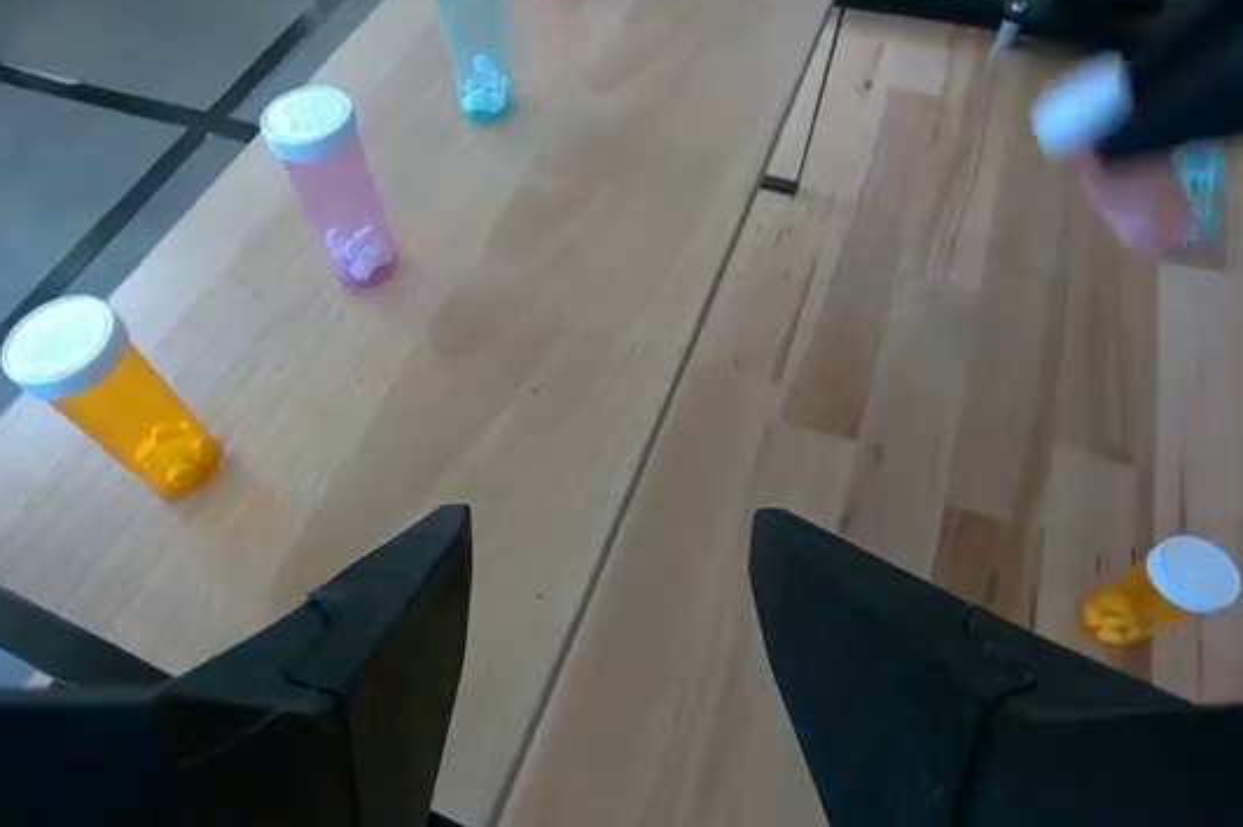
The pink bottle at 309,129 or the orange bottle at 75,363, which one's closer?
the orange bottle
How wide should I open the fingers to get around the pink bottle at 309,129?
2.3 cm
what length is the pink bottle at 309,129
6.4 cm
